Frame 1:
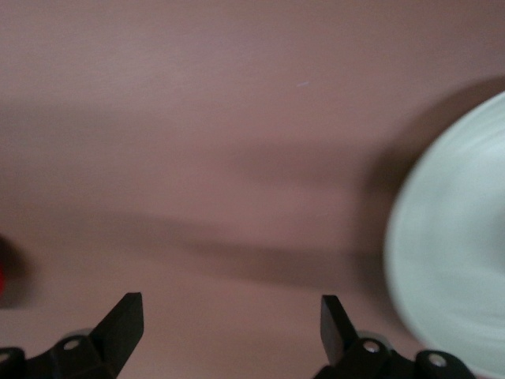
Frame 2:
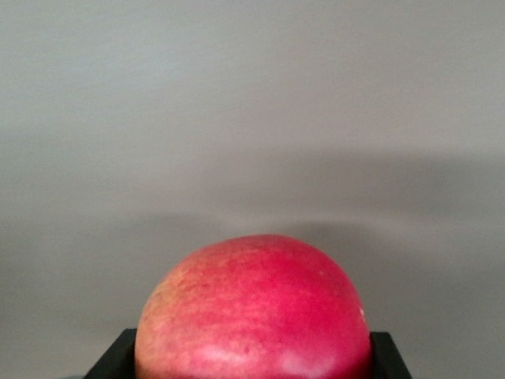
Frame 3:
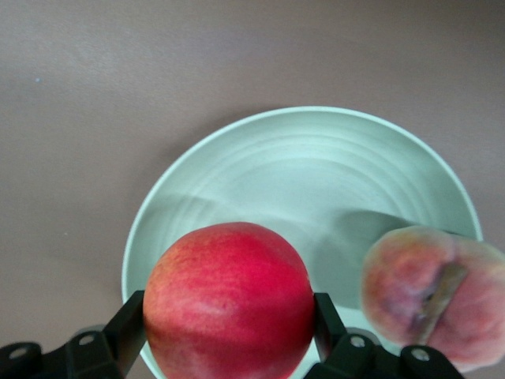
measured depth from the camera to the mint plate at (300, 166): 201 mm
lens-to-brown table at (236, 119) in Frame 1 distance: 230 mm
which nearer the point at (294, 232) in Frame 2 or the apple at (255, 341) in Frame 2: the apple at (255, 341) in Frame 2
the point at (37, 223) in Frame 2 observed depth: 243 mm
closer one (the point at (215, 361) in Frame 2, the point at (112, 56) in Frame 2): the point at (215, 361) in Frame 2
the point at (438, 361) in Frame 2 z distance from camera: 233 mm
